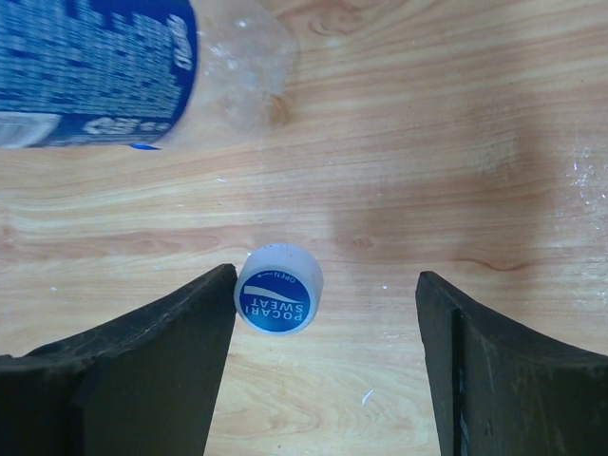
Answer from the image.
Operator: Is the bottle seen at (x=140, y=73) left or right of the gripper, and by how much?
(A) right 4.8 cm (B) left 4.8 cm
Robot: B
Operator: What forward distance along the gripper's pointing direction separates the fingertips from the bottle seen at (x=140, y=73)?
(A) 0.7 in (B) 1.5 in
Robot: A
